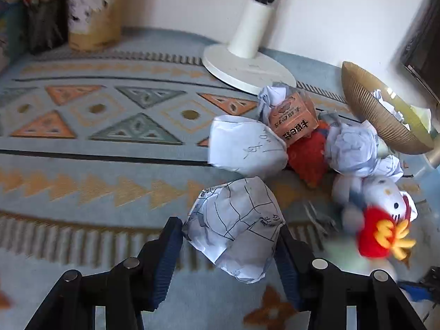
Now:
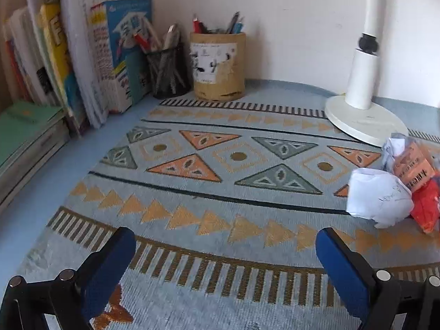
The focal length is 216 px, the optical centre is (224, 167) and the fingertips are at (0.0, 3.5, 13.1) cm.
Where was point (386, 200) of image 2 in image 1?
[252, 150]
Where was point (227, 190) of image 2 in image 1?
[80, 146]
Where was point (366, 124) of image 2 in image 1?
[247, 73]
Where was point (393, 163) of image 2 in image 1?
[269, 112]
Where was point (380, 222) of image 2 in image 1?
[247, 175]
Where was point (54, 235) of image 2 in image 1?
out of view
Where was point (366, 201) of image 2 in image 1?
[229, 152]
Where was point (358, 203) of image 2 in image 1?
[221, 153]
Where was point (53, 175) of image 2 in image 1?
out of view
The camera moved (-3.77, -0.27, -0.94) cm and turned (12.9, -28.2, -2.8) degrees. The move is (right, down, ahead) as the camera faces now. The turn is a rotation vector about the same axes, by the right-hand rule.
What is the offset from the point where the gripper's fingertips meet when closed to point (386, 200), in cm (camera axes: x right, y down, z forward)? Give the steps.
In image 1: (252, 150)
Lens distortion: too large to triangulate
Estimated depth ≈ 13.7 cm
Right of the camera ≈ 13.0 cm
Down from the camera ≈ 2.6 cm
Offset = (right, down, depth) - fingertips = (13.0, 2.6, 13.7) - (0.0, 3.5, 13.1) = (13.0, -0.9, 0.6) cm
Would closing now pinch that exact spot? no
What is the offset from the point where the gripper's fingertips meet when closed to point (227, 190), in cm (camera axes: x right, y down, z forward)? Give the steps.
In image 1: (80, 146)
Lens distortion: too large to triangulate
Estimated depth ≈ 20.4 cm
Right of the camera = (x - centre x) * depth / focal length = (227 - 224) * 20.4 / 216 = 0.3 cm
Down from the camera = (y - centre y) * depth / focal length = (190 - 167) * 20.4 / 216 = 2.2 cm
Offset = (right, down, depth) - fingertips = (0.3, 2.2, 20.4) - (0.0, 3.5, 13.1) = (0.3, -1.3, 7.3) cm
Would closing now pinch that exact spot? no
